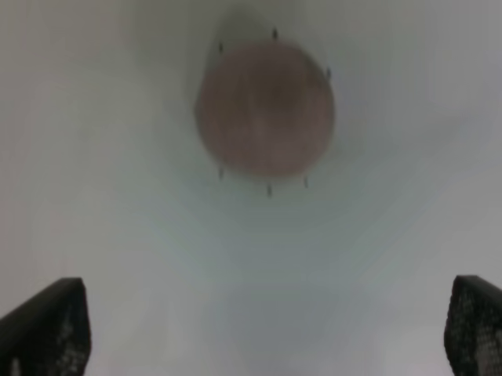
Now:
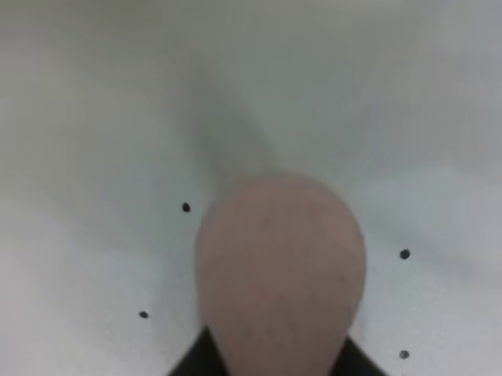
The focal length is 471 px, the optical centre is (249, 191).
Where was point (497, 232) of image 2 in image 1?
[371, 65]
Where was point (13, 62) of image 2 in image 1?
out of view
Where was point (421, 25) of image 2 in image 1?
out of view
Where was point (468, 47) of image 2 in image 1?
out of view
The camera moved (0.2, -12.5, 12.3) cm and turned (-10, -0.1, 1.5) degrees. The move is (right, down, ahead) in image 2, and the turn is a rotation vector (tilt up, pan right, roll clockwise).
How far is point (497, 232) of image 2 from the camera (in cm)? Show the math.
Match in image 1: (371, 65)
Lens distortion: small
Corrected for the turn = (371, 65) rotated by (10, 0.1, -1.5) degrees = (375, -32)
Shift in y = -32 - 232 = -264 px
Pixels from centre = -32 - 191 = -223 px
Depth = (focal length × move down - pixels from centre × move ahead) / shift = (471 × (-12.5) - (-223) × 12.3) / (-264) = (-5887.5 - (-2742.9)) / (-264) = -3144.6 / (-264) = 11.9 cm
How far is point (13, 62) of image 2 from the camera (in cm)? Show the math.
Match in image 1: out of view, so can't triangulate
Depth by eye ≈ 11.9 cm
